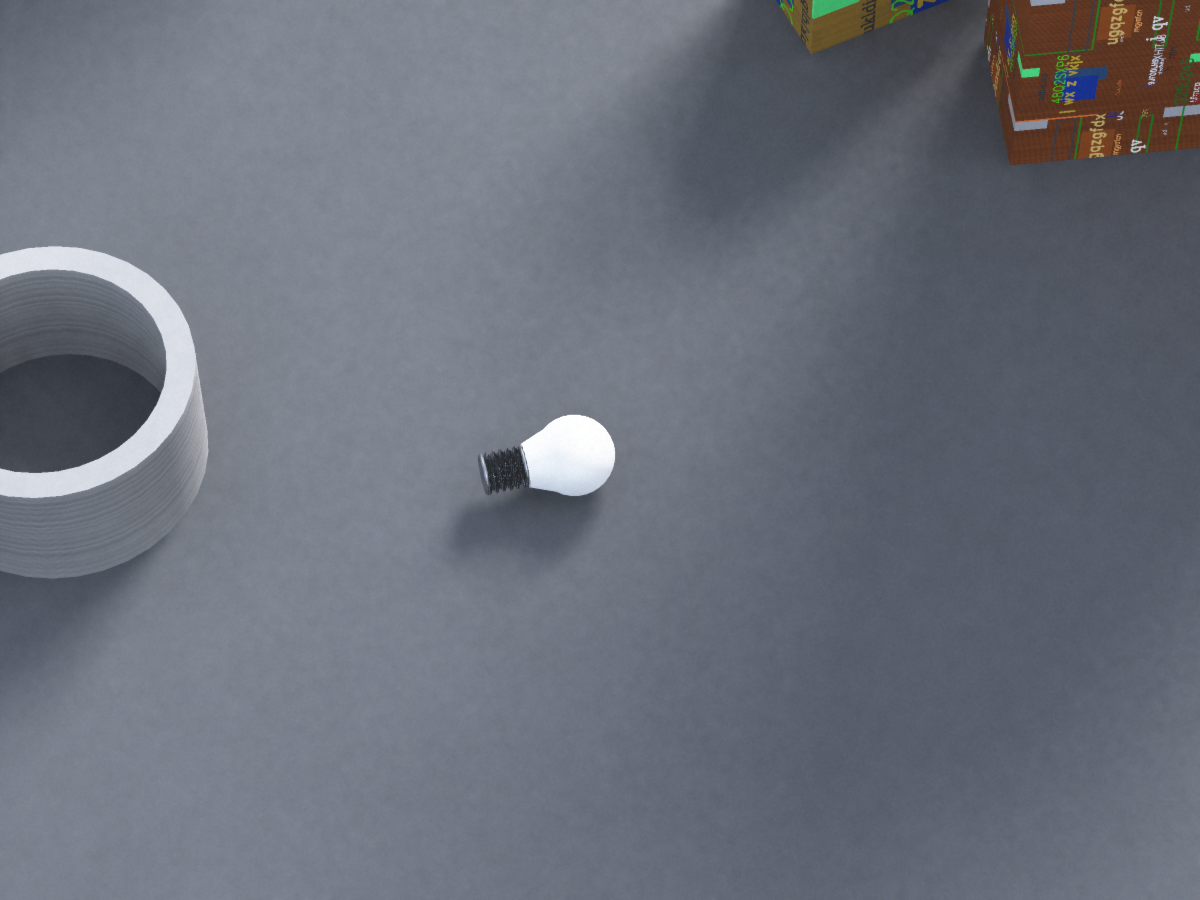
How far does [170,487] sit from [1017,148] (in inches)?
12.08

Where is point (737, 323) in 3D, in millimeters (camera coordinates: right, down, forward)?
(45, -41, 1342)

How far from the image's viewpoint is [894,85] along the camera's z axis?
1.394m

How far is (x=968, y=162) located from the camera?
1.377 metres

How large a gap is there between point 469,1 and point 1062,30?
0.218 m

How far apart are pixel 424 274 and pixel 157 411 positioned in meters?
0.125

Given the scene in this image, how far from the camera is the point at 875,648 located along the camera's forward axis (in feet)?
4.187

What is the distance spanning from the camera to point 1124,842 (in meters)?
1.240

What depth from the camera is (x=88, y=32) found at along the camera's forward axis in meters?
1.408

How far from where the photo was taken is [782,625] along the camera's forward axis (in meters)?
1.281

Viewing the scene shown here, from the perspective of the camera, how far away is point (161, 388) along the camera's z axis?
1324 millimetres

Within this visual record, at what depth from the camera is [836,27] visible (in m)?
1.395

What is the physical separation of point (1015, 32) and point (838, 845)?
281 millimetres

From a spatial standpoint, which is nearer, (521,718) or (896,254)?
(521,718)

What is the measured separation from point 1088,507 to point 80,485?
318mm

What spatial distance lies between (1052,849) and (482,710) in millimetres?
179

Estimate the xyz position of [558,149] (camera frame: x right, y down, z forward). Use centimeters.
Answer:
(-1.4, -10.1, 138.0)

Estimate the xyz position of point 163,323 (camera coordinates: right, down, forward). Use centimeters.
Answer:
(-13.6, -4.0, 128.5)

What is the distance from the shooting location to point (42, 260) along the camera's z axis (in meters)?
1.298
